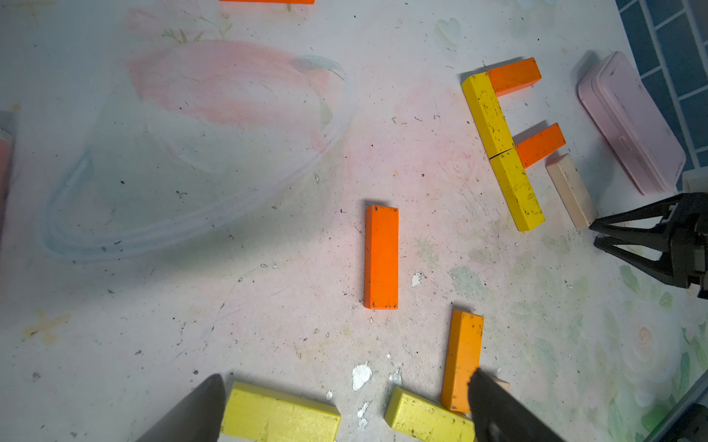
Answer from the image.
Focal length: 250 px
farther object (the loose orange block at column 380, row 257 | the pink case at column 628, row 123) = pink case
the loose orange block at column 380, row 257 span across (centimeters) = 3.1
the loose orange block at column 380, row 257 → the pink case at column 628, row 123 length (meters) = 0.404
